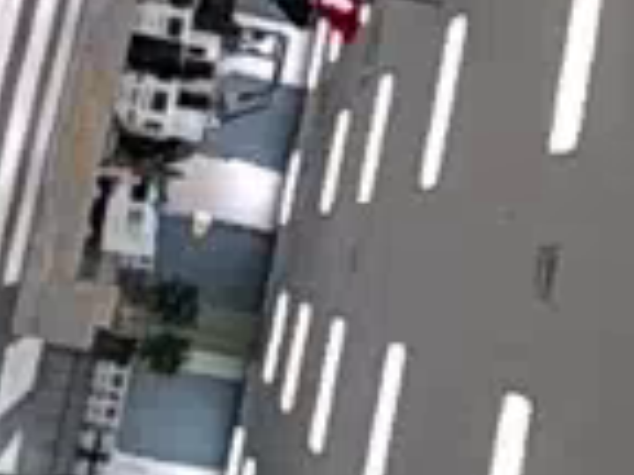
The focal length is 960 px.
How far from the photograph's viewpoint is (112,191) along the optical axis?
8160mm

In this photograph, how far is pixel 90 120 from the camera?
6.318m

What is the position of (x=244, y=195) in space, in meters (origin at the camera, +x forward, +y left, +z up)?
(11.196, 0.860, 0.506)

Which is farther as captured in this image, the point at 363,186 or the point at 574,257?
the point at 363,186

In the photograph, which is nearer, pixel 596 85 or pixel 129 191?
pixel 596 85

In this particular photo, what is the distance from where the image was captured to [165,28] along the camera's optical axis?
796.6cm

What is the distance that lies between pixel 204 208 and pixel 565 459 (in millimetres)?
7771

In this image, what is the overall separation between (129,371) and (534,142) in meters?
7.278

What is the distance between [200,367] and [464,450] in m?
6.708

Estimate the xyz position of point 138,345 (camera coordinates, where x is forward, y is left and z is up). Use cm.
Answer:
(1092.4, 203.8, -121.5)

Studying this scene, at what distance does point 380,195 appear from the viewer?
7.604 metres

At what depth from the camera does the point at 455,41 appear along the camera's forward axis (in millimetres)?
6357

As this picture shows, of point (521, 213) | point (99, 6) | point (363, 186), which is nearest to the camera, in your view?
point (521, 213)

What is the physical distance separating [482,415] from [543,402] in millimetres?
674

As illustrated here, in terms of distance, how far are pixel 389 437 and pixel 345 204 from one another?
3087 mm

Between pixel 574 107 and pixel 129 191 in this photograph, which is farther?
pixel 129 191

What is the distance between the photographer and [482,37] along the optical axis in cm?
583.0

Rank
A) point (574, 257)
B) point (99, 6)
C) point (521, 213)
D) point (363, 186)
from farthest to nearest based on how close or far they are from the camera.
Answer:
point (363, 186)
point (99, 6)
point (521, 213)
point (574, 257)

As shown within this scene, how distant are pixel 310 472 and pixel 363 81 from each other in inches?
143.31

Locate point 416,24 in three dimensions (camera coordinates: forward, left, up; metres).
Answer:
(7.529, -0.785, 1.710)

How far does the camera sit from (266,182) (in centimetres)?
1124.8

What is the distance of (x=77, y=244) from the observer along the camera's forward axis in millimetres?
6300

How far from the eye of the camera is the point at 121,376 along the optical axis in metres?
10.686
